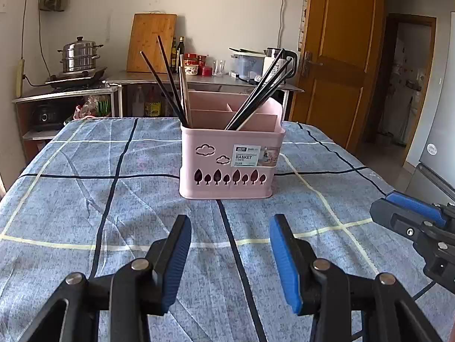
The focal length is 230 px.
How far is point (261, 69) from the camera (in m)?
1.47
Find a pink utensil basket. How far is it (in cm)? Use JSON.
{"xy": [225, 164], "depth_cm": 32.4}
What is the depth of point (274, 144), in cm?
32.0
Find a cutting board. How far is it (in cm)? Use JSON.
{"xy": [148, 26], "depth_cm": 132.7}
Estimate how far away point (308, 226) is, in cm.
30.1
